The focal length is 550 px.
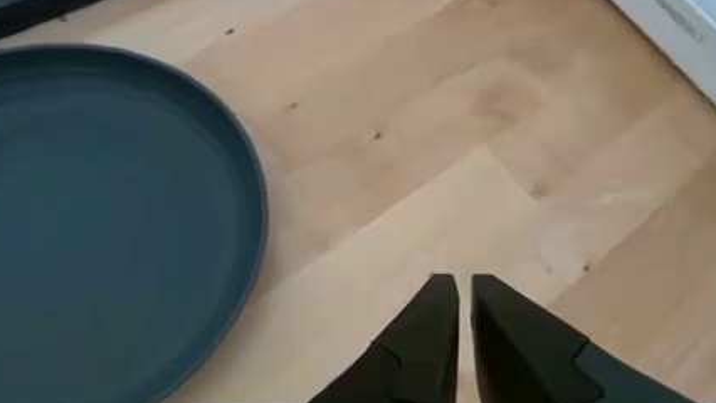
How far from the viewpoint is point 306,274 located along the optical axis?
0.28 m

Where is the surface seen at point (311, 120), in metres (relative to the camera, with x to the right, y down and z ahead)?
(-0.026, -0.047, 0.318)

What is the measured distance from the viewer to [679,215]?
0.31 meters

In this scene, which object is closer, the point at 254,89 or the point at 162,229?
the point at 162,229

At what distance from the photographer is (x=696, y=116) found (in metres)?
0.34

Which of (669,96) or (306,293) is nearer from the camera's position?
(306,293)

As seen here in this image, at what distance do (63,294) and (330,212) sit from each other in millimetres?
129

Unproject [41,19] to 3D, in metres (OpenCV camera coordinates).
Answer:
(-0.180, -0.104, 0.329)

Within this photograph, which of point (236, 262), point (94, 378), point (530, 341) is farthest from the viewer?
point (236, 262)

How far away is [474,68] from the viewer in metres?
0.34

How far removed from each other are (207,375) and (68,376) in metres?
0.06

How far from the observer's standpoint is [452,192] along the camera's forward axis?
30.5 cm

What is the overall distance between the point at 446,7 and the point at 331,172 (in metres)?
0.15

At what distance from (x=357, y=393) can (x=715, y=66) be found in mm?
369

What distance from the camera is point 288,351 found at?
0.26 m

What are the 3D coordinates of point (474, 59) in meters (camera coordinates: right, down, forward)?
(0.076, -0.091, 0.346)

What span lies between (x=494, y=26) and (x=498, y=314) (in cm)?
31.6

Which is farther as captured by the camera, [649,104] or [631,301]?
[649,104]

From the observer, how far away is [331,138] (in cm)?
31.3

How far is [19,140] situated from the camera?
0.935ft

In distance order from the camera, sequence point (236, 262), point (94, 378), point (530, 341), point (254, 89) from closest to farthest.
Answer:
1. point (530, 341)
2. point (94, 378)
3. point (236, 262)
4. point (254, 89)

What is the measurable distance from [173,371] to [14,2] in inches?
8.91

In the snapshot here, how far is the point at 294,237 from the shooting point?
28.7 cm
